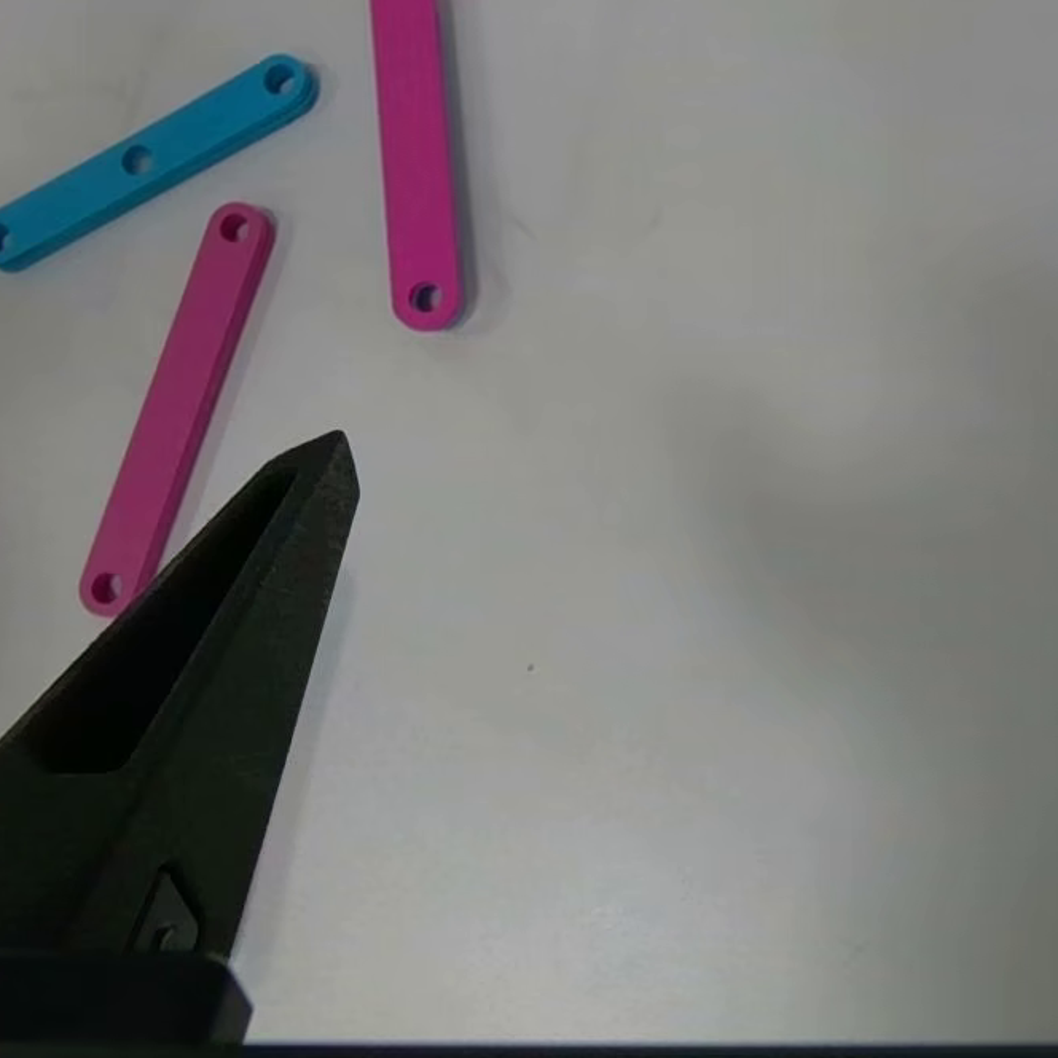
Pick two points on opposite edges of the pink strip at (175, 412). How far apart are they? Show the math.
Real span ≈ 12.9 cm
Opposite edges: (103, 616), (250, 206)
Apparent span = √((250 - 103)² + (616 - 206)²) = 436 px
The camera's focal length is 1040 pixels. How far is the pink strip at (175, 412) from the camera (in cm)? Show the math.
Depth = focal length × real span / apparent span = 1040 × 12.9 / 436 = 30.8 cm
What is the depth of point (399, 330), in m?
0.307
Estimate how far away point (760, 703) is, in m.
0.277
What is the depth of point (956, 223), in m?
0.294
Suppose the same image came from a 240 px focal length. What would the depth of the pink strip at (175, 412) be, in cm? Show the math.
Depth = focal length × real span / apparent span = 240 × 12.9 / 436 = 7.1 cm
